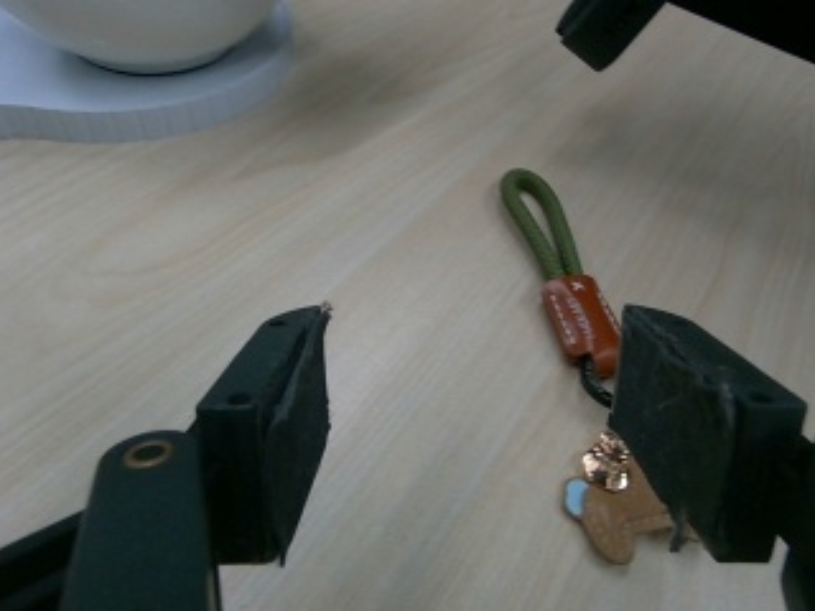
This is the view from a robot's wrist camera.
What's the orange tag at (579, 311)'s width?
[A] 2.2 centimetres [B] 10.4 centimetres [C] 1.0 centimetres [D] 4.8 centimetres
A
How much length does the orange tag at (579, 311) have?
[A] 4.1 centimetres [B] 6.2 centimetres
A
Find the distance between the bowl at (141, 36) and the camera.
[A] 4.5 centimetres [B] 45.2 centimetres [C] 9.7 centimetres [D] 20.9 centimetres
D
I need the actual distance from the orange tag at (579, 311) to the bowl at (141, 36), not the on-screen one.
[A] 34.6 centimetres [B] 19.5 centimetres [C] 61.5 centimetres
B
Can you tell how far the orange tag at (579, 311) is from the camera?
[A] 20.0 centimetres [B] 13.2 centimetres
A
